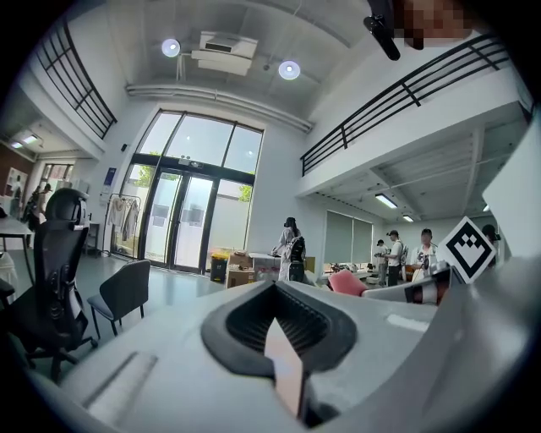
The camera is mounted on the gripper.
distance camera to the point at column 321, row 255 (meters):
3.53
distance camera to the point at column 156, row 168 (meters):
2.42
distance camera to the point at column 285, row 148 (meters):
3.52
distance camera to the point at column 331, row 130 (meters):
2.59
